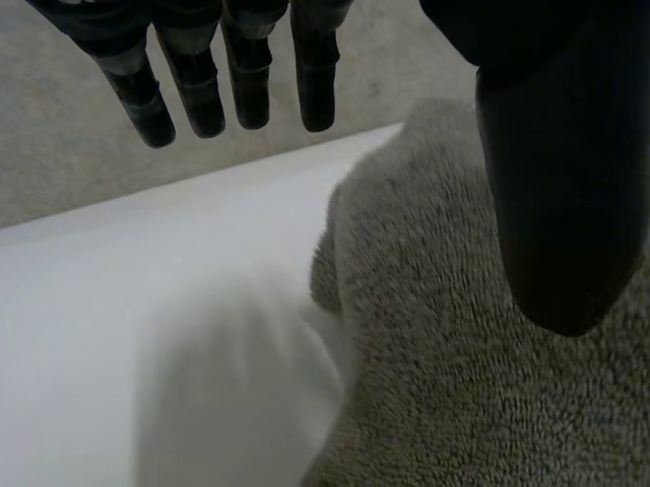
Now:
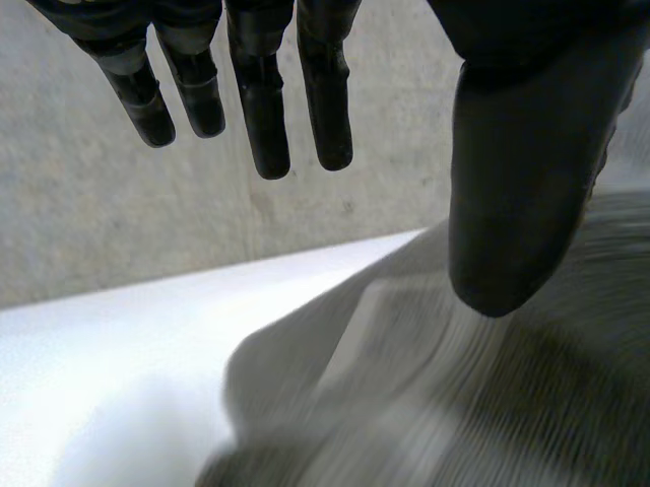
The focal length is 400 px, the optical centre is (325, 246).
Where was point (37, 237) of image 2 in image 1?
[52, 144]
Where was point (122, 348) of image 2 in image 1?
[146, 244]
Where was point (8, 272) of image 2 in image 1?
[33, 181]
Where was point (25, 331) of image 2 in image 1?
[57, 235]
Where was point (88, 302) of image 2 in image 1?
[114, 206]
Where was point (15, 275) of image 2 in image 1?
[41, 184]
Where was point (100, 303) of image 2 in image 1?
[125, 206]
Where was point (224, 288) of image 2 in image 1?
[246, 183]
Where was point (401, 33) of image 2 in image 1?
out of view
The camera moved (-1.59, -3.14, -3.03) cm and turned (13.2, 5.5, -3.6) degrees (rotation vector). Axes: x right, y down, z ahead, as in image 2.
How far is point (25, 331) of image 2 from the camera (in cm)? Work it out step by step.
Same point in image 1: (57, 235)
Lens distortion: small
Without the rotation = (57, 235) rotated by (-13.2, -5.5, 3.6) degrees = (-9, 311)
Parallax in x = -9 - 25 = -34 px
Pixels from centre = -9 - 325 = -334 px
Depth = (focal length * move right - pixels from centre * move ahead) / parallax = (400 * (-1.59) - (-334) * (-3.03)) / (-34) = (-636 - 1012.02) / (-34) = -1648.02 / (-34) = 48.5 cm
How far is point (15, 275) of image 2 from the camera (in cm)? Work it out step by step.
Same point in image 1: (41, 184)
Lens distortion: small
Without the rotation = (41, 184) rotated by (-13.2, -5.5, 3.6) degrees = (-14, 255)
Parallax in x = -14 - 15 = -29 px
Pixels from centre = -14 - 325 = -339 px
Depth = (focal length * move right - pixels from centre * move ahead) / parallax = (400 * (-1.59) - (-339) * (-3.03)) / (-29) = (-636 - 1027.17) / (-29) = -1663.17 / (-29) = 57.4 cm
